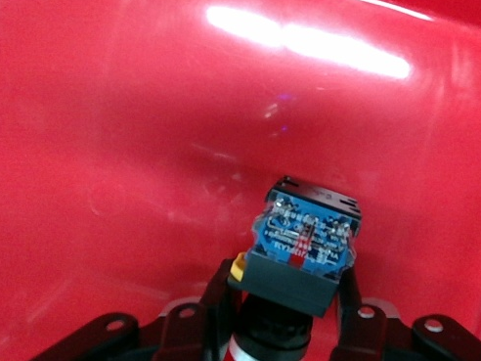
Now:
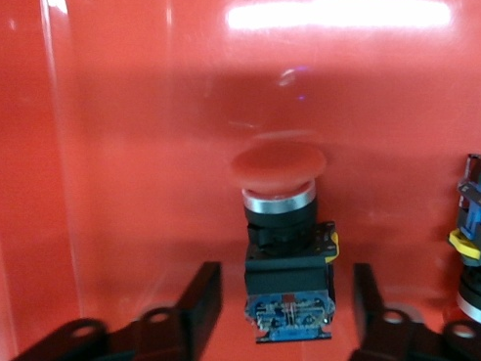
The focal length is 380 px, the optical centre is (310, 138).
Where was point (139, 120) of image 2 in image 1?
out of view
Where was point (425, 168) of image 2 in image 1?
[226, 177]
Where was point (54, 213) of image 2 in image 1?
out of view
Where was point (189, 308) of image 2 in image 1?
on the gripper
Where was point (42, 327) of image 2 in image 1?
out of view
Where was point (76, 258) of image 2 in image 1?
out of view
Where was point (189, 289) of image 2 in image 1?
on the gripper
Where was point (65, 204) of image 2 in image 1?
out of view
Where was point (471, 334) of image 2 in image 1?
on the gripper
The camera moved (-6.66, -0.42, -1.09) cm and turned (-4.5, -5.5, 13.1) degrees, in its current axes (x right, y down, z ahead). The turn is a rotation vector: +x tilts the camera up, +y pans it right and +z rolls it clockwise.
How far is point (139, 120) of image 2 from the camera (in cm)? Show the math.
Same point in image 1: out of view, so can't triangulate
Depth by eye ≈ 16.2 cm
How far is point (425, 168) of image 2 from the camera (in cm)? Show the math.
Same point in image 1: (226, 177)
Lens distortion: small
Corrected for the turn = (226, 177) rotated by (4.5, 5.5, -13.1) degrees = (271, 160)
Shift in x = 271 − 425 = -154 px
Pixels from centre = 271 − 310 = -39 px
Depth = (focal length × move right − pixels from centre × move ahead) / shift = (380 × (-6.66) − (-39) × (-1.09)) / (-154) = (-2530.8 − 42.51) / (-154) = -2573.31 / (-154) = 16.7 cm
